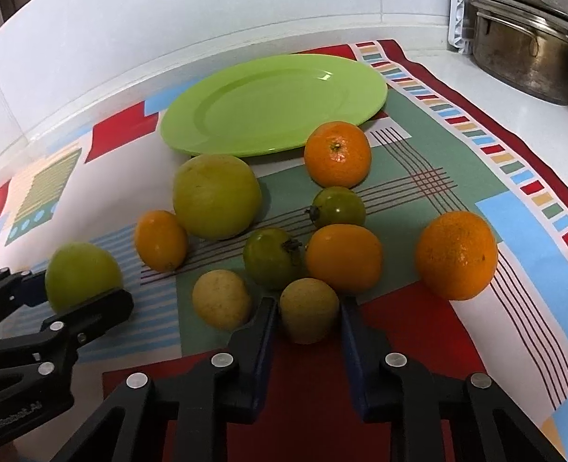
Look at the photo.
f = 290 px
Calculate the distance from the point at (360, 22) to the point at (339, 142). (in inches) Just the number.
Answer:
12.5
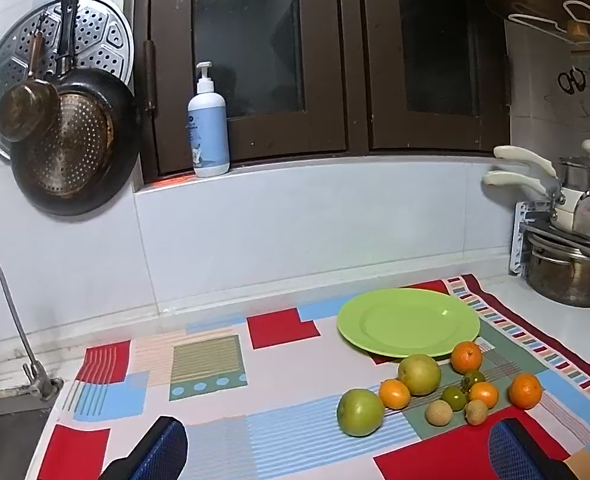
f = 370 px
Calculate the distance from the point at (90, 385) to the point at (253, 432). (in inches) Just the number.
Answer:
11.0
